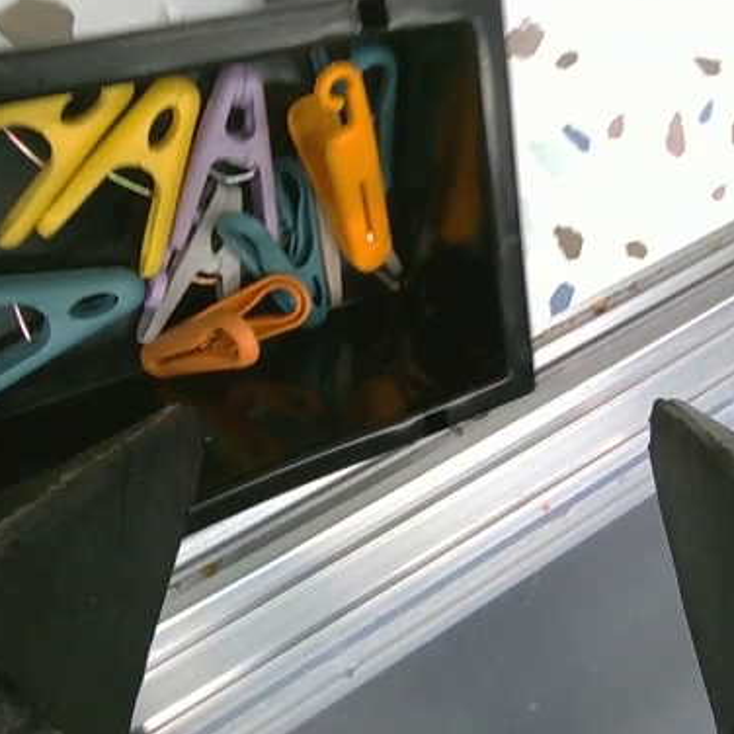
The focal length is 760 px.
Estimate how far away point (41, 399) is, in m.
0.229
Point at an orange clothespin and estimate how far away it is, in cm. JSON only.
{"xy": [215, 340], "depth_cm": 22.2}
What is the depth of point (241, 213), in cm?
22.6
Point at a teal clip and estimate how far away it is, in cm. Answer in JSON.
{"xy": [77, 301], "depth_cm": 22.0}
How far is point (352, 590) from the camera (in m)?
0.323
